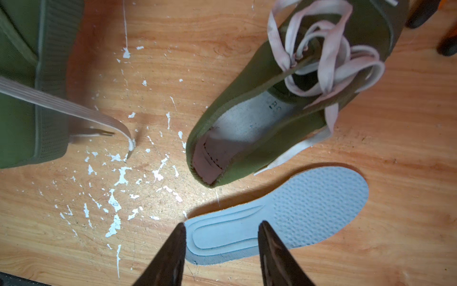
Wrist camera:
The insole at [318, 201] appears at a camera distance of 20.2cm.
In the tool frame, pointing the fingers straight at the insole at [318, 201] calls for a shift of 11.8cm right and 6.8cm down.
